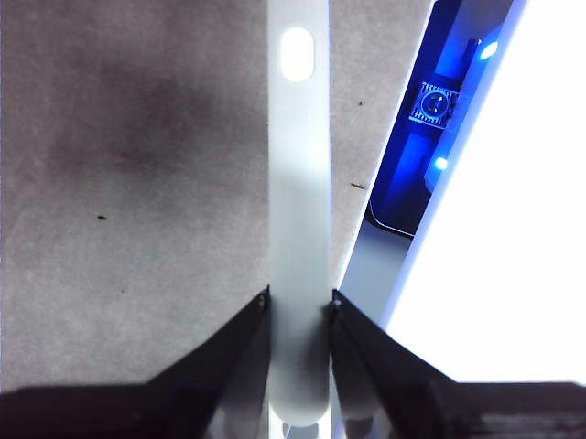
camera proximity the surface at (302, 342) vs the surface at (456, 374): The surface at (302, 342)
viewer distance to the surface at (471, 170): 24.2 cm
farther from camera (the surface at (20, 149) vs the surface at (276, 115)): The surface at (20, 149)
the surface at (561, 272) z-depth: 25.1 cm
point-to-point distance the surface at (456, 374)–the surface at (276, 115): 23.2 cm
depth of the surface at (529, 74): 22.7 cm
